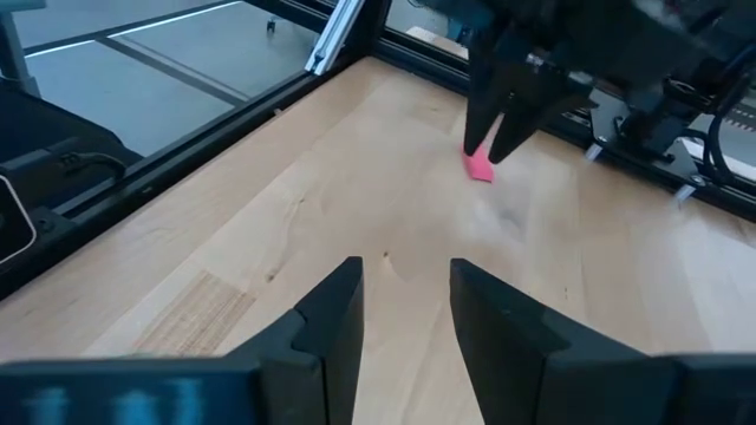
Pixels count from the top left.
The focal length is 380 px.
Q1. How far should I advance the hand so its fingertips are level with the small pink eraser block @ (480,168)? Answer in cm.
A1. around 25.8cm

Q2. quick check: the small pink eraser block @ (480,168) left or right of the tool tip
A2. right

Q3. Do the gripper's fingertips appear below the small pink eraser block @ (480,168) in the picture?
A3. yes

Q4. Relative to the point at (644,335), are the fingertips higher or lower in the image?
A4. higher

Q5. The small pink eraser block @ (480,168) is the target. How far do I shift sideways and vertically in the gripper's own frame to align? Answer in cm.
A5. right 8.7cm, down 3.4cm

